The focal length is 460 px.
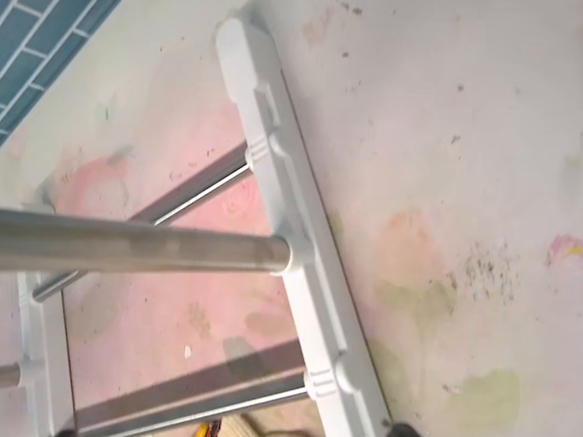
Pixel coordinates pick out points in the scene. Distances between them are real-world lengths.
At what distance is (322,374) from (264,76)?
0.208m

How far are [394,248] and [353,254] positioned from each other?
0.030 metres

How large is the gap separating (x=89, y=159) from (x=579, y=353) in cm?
50.5

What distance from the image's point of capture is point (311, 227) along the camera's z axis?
0.331m

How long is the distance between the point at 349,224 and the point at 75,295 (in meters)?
0.364

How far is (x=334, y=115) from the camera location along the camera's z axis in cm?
36.3

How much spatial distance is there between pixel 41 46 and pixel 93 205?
24.8 cm

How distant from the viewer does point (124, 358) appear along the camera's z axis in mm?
475

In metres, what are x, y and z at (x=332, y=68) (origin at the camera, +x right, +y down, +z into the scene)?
(0.030, -0.112, 0.367)

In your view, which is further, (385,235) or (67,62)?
(67,62)

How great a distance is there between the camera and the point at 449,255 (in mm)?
313

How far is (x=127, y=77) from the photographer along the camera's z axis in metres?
0.517

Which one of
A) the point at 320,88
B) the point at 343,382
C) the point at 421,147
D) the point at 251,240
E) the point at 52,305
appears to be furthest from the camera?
the point at 52,305

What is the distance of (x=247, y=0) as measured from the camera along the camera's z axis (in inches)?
16.65

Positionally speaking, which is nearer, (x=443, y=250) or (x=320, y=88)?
(x=443, y=250)

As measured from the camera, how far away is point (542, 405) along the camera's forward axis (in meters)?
0.285

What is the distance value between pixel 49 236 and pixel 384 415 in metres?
0.240

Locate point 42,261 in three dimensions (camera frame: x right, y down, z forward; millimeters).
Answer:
(-97, 16, 167)

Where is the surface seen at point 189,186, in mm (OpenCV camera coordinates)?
(-103, -30, 445)

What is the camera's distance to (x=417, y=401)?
0.317m

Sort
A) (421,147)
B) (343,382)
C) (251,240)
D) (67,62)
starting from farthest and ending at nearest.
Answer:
(67,62) > (421,147) > (343,382) > (251,240)

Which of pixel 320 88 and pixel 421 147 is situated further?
pixel 320 88

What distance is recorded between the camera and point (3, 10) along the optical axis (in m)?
0.517
